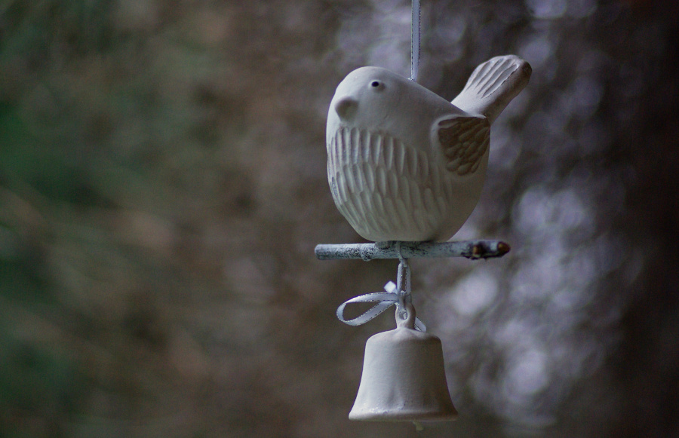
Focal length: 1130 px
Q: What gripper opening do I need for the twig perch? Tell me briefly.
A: It measures about 6 millimeters.
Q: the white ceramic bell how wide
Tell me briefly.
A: My estimate is 46 millimeters.
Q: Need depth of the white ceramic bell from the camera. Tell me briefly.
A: Close to 440 millimeters.
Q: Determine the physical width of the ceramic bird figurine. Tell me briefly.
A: About 71 millimeters, judging by the image.
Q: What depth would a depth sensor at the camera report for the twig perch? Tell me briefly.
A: Maybe 442 millimeters.
